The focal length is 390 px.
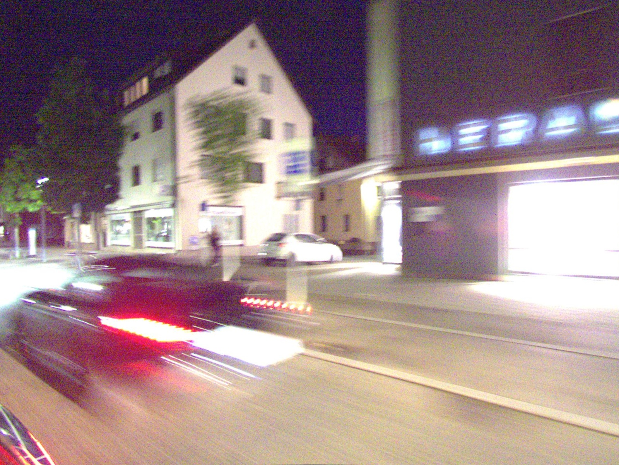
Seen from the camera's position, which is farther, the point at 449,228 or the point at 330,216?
the point at 330,216

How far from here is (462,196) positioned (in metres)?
10.5

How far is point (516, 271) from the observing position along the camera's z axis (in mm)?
9795

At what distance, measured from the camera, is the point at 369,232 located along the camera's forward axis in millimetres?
33228

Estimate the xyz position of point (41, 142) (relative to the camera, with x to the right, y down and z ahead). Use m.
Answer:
(-11.70, -3.80, 17.10)

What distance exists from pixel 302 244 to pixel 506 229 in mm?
8217

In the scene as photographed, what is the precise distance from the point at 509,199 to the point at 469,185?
1045 millimetres

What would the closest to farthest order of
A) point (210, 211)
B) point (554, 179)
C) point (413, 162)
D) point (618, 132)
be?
point (618, 132), point (554, 179), point (413, 162), point (210, 211)

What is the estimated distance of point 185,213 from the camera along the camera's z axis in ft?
70.5

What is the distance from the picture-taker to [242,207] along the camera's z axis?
949 inches

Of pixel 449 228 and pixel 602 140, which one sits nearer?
pixel 602 140

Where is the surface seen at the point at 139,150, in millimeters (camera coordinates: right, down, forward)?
(-10951, -5090, 25007)

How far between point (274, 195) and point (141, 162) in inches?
339

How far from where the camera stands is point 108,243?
29.6 metres

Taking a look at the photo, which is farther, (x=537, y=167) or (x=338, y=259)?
(x=338, y=259)

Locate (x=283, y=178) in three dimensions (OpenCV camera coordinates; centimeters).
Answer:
(-46, -95, 691)

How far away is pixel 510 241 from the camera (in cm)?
951

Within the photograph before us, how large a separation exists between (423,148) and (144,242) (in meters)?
19.7

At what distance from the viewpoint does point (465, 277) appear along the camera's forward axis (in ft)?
34.4

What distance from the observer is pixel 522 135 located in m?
9.60

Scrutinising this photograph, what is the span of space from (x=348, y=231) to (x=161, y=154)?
56.7 feet

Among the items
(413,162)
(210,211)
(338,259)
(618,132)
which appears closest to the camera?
(618,132)

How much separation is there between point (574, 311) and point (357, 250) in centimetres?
2678
